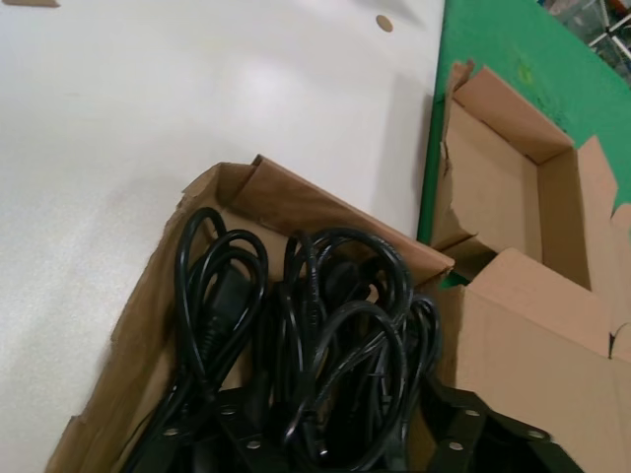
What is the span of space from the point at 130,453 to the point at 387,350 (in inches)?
6.06

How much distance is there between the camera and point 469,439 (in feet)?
0.356

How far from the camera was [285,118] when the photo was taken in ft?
1.136

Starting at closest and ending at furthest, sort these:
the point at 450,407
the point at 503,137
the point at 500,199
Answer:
the point at 450,407 < the point at 500,199 < the point at 503,137

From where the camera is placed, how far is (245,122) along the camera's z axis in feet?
1.064

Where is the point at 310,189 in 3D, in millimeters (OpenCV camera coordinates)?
(-5, -32, 250)

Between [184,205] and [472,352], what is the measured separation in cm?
22.8

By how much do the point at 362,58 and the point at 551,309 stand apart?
1.059 ft

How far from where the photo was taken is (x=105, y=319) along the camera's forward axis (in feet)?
0.735

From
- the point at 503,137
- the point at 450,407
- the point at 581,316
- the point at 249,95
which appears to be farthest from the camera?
the point at 503,137

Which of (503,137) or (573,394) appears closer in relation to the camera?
(573,394)

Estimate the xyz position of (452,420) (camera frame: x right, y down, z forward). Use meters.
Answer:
(0.044, 0.059, 0.124)

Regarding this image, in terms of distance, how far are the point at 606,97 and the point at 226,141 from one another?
80.7 centimetres

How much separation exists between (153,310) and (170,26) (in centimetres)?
24.6

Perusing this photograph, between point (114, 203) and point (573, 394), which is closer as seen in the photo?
point (114, 203)

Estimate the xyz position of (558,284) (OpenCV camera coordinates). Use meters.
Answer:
(0.222, 0.042, 0.352)

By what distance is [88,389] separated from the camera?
0.682 feet

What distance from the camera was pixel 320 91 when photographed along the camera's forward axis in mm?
380

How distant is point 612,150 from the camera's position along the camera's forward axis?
68.1 centimetres

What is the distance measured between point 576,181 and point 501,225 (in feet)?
0.410

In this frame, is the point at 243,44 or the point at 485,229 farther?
the point at 485,229

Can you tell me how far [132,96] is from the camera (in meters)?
0.282

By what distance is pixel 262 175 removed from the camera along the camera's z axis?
0.804ft
